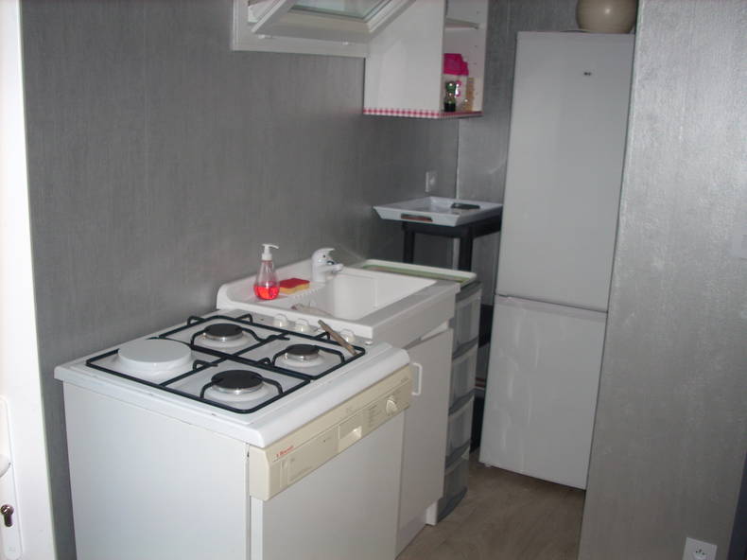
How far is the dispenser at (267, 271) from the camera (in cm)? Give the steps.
Edge pixels: (266, 243), (266, 300)
Physical size ≈ 17.2 cm
Apparent size = 300 - 243 = 57 px
Focal length ≈ 800 px
Depth = focal length * physical size / apparent size = 800 * 17.2 / 57 = 241.4 cm
